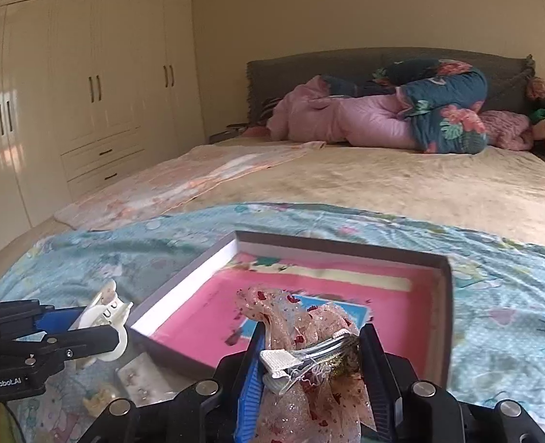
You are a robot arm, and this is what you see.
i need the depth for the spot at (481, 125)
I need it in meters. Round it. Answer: About 0.91 meters.
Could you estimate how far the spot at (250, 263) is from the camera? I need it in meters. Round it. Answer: About 0.42 meters.
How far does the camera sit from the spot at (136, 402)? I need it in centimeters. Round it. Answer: About 21 centimeters.
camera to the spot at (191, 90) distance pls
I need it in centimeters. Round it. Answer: About 276 centimeters.
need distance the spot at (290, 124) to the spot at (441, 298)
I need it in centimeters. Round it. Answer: About 142 centimeters.
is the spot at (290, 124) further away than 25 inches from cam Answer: Yes.
